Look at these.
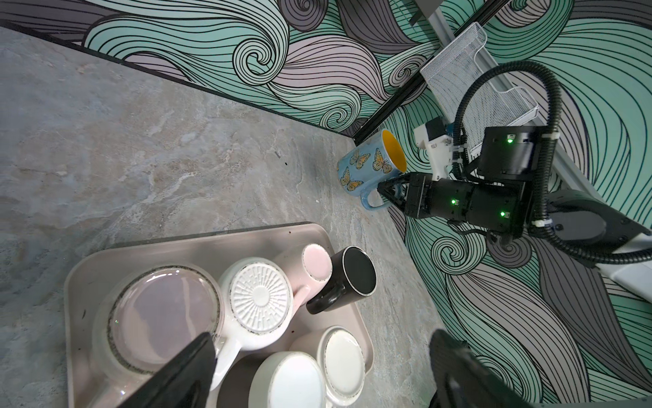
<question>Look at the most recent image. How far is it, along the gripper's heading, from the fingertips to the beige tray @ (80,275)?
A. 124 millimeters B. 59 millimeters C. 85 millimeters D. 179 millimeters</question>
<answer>A</answer>
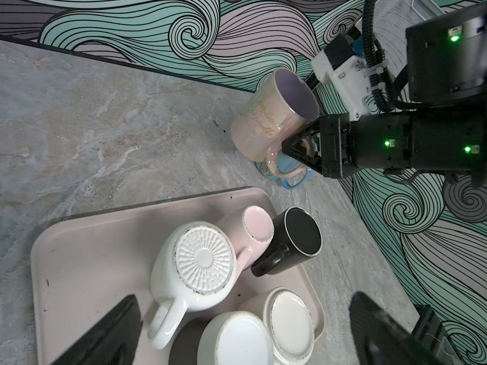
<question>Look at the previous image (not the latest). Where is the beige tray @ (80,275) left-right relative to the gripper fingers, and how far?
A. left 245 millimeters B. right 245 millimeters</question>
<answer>A</answer>
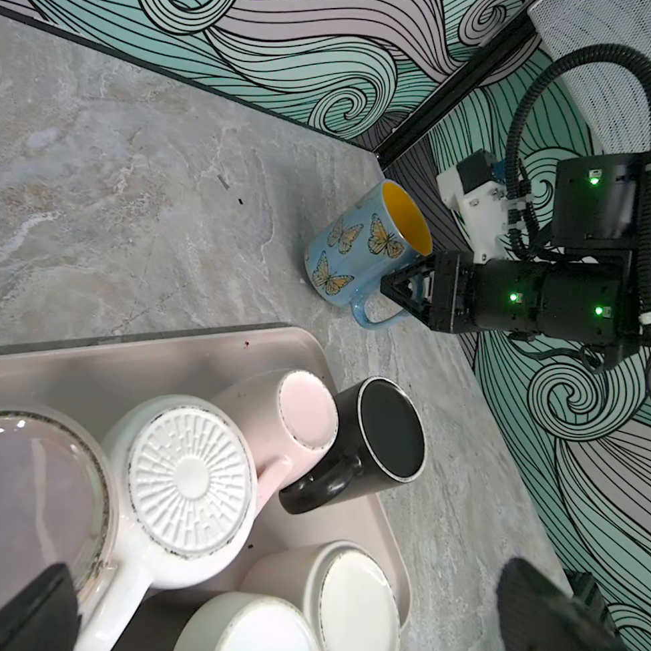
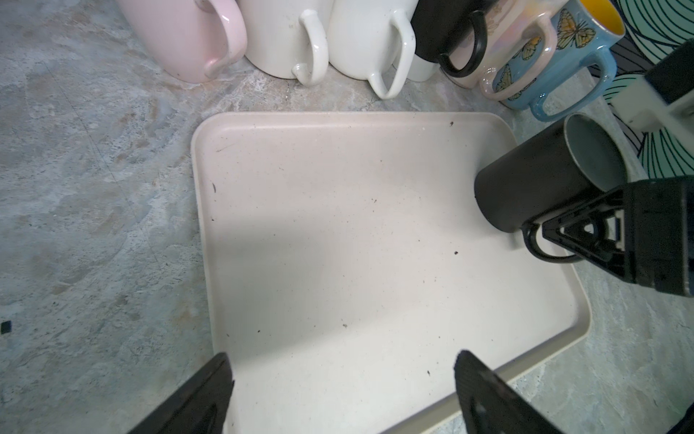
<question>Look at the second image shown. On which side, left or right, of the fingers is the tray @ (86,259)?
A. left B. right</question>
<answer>A</answer>
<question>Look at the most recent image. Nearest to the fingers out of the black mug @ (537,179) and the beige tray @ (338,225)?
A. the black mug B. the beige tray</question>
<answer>B</answer>
